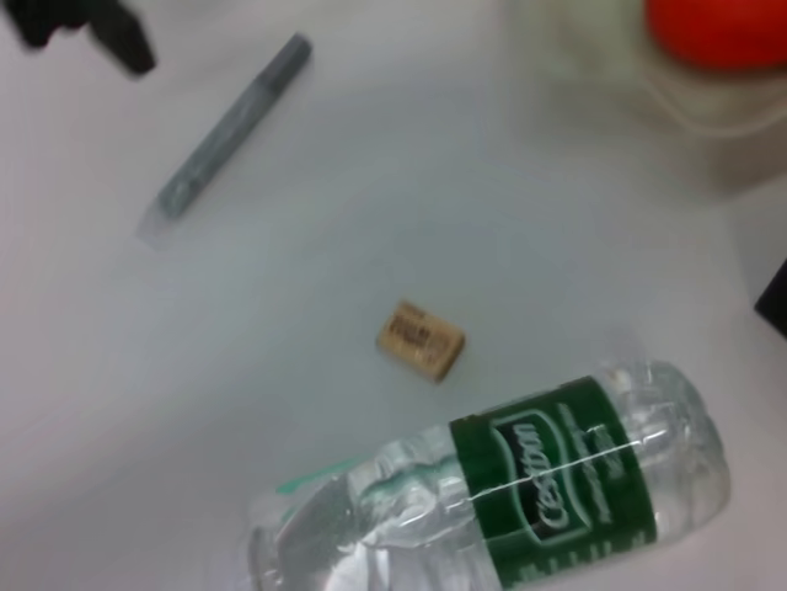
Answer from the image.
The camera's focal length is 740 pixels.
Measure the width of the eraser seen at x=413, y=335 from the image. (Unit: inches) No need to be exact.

1 inch.

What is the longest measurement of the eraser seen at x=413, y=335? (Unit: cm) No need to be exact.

3 centimetres.

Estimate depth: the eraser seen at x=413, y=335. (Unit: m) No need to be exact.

0.32 metres.

